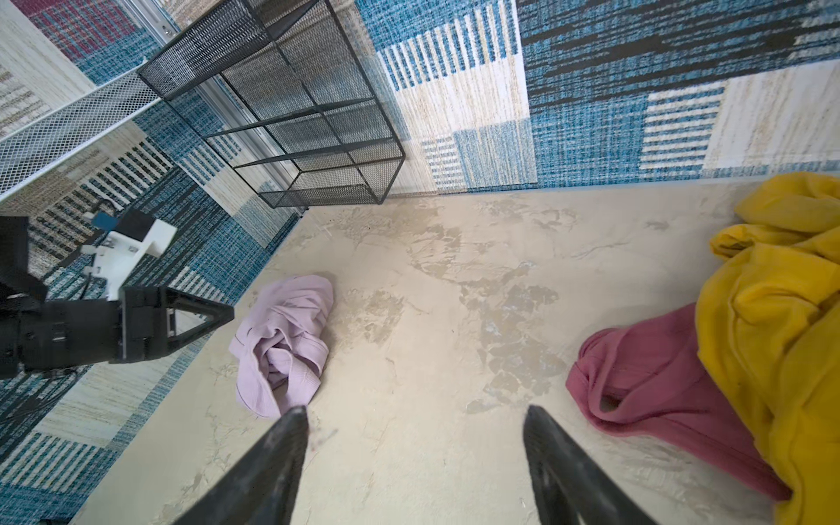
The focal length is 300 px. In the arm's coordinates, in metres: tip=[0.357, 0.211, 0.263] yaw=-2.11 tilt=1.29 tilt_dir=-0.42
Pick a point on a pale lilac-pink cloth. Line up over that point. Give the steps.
Pale lilac-pink cloth: at (278, 347)
Spot straight below the gripper: (526, 523)
Error right in the picture ≈ -0.296 m
Error up in the picture ≈ 0.198 m
Picture right, in the arm's axes = (cos(yaw), sin(yaw)) = (cos(-2.11), sin(-2.11)) = (-0.513, -0.858)
Picture up, in the arm's axes = (-sin(yaw), cos(yaw)) = (0.858, -0.513)
Move = error right · picture right + error up · picture up = -0.296 · (-0.513, -0.858) + 0.198 · (0.858, -0.513) = (0.322, 0.152) m
New position = tip + move = (0.357, 0.211) + (0.322, 0.152) = (0.679, 0.363) m
Distance to move = √(0.322² + 0.152²) = 0.356 m
Lined up already (within 0.02 m)? 0.356 ≥ 0.02, so no
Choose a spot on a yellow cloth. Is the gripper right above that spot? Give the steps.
Yellow cloth: at (742, 334)
Spot straight below the gripper: (526, 523)
Error right in the picture ≈ 0.175 m
Error up in the picture ≈ 0.072 m
Picture right, in the arm's axes = (cos(yaw), sin(yaw)) = (cos(-2.11), sin(-2.11)) = (-0.513, -0.858)
Picture up, in the arm's axes = (-sin(yaw), cos(yaw)) = (0.858, -0.513)
Move = error right · picture right + error up · picture up = 0.175 · (-0.513, -0.858) + 0.072 · (0.858, -0.513) = (-0.028, -0.187) m
New position = tip + move = (0.357, 0.211) + (-0.028, -0.187) = (0.329, 0.024) m
Distance to move = √((-0.028)² + (-0.187)²) = 0.189 m
Lined up (within 0.02 m)? 0.189 ≥ 0.02, so no
